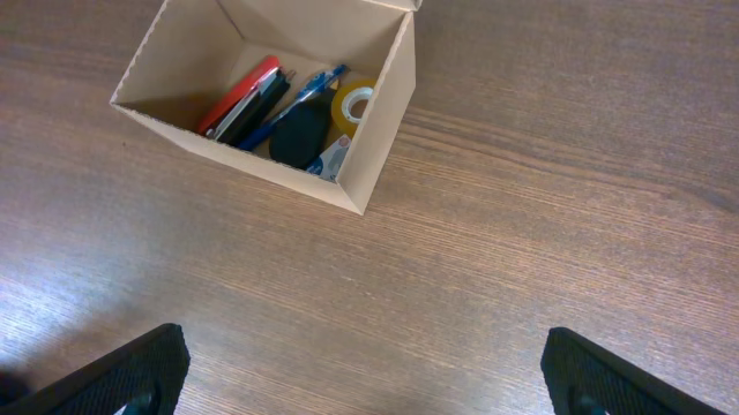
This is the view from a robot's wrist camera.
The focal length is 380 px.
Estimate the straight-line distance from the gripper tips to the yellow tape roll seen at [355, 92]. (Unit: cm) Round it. 28 centimetres.
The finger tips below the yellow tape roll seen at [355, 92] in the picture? Yes.
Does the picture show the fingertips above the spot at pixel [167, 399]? Yes.
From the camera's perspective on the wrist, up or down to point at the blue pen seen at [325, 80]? Up.
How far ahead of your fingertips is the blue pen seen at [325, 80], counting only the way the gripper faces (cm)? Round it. 30 centimetres.
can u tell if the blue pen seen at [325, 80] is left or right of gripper Left.
